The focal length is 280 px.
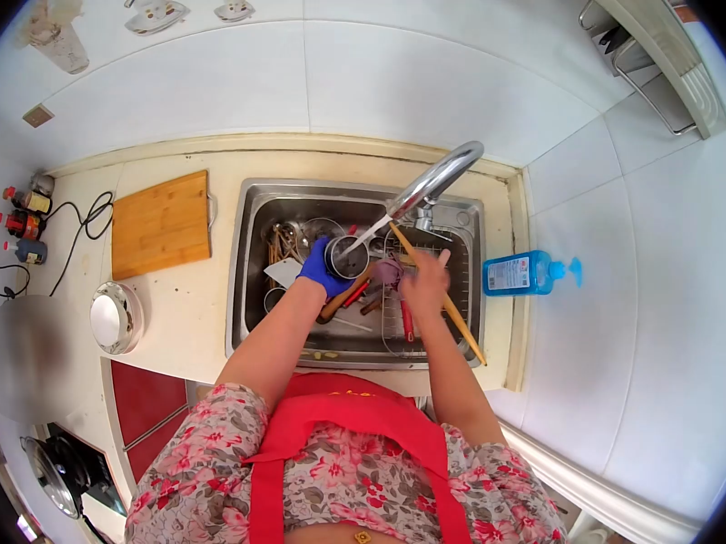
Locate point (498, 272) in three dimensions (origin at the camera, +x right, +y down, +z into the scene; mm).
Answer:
(314, 1, 593)

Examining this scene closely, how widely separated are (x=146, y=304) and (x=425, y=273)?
66.6 centimetres

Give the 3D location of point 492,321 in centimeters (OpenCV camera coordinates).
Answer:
(33.9, 12.8, 66.8)

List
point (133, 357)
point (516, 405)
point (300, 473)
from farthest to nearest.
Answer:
point (516, 405) > point (133, 357) > point (300, 473)

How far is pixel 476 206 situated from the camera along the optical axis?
26.69 inches

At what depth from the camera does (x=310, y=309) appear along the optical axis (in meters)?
0.43

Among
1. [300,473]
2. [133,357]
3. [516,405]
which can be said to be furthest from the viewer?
[516,405]

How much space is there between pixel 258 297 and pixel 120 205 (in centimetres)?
50.4

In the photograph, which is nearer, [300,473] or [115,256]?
[300,473]

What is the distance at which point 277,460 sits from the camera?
0.19 metres

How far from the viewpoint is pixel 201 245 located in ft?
1.89

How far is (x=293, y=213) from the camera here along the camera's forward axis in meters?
0.83

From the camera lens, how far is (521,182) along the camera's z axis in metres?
0.66

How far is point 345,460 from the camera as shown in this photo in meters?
0.22

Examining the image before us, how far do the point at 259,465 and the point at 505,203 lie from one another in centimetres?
79.4

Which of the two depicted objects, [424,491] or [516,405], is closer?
[424,491]

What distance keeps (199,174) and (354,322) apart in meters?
0.59

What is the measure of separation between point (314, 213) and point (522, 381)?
761 millimetres

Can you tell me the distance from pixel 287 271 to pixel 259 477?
0.61m

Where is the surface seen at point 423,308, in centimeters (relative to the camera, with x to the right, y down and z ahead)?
(10.9, 6.6, 49.1)

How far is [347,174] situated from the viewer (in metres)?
0.67

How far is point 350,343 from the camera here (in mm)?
810
